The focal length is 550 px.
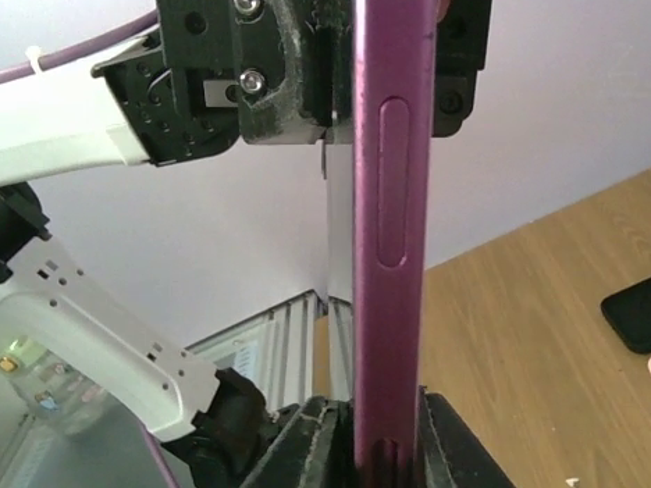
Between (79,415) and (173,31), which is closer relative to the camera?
(173,31)

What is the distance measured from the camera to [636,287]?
20.24 inches

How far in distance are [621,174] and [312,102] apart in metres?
0.74

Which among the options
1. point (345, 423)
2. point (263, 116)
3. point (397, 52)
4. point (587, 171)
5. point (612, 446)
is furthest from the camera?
point (587, 171)

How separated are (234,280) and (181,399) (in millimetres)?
365

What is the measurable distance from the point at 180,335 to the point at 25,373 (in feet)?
0.70

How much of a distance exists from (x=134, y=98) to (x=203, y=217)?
0.49 metres

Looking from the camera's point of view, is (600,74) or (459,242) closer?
(600,74)

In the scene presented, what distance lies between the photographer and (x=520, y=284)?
0.61 meters

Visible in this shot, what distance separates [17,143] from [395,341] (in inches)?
12.90

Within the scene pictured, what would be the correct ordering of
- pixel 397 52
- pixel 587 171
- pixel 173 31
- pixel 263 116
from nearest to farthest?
pixel 397 52
pixel 263 116
pixel 173 31
pixel 587 171

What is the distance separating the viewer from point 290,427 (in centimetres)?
7.8

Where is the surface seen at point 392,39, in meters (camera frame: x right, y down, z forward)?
(0.006, -0.020, 0.052)

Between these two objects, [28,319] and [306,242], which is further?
[306,242]

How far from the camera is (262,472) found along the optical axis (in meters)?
0.07

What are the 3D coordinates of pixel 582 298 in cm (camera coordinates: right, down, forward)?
(27.0, 5.7, 55.1)

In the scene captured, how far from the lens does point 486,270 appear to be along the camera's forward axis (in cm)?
66.6

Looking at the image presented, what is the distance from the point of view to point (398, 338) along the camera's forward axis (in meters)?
0.06

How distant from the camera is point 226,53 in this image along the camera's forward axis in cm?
17.2

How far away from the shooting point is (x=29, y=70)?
0.31m

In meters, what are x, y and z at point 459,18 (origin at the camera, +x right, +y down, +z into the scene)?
(0.045, -0.076, 0.179)

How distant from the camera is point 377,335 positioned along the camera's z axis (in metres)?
0.06

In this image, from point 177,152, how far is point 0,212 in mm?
190
